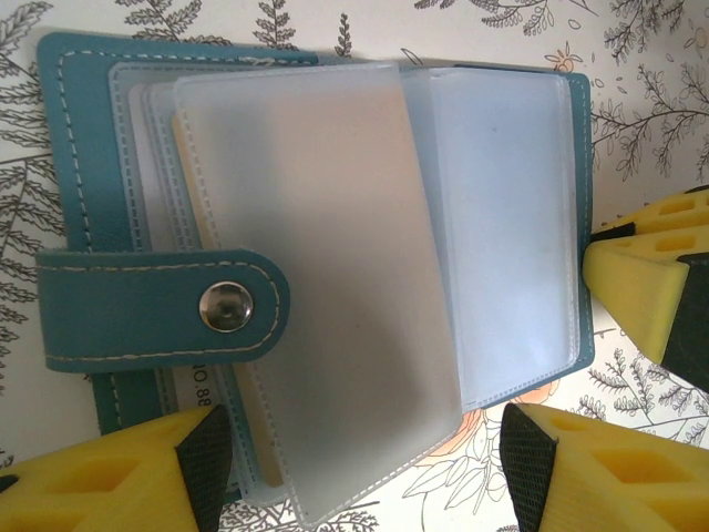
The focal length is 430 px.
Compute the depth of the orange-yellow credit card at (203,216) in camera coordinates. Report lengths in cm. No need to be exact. 9 cm.
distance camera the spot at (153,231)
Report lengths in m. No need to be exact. 0.09 m.
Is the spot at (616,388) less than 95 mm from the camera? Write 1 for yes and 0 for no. 0
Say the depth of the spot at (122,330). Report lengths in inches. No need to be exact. 3 in.
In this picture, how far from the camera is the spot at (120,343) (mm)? 75 mm.
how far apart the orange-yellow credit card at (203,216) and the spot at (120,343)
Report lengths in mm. 28 mm.
